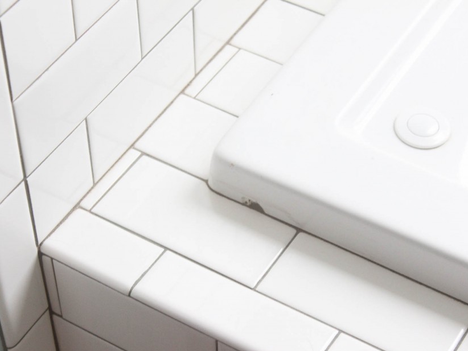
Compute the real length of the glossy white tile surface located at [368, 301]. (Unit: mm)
Roughly 145 mm
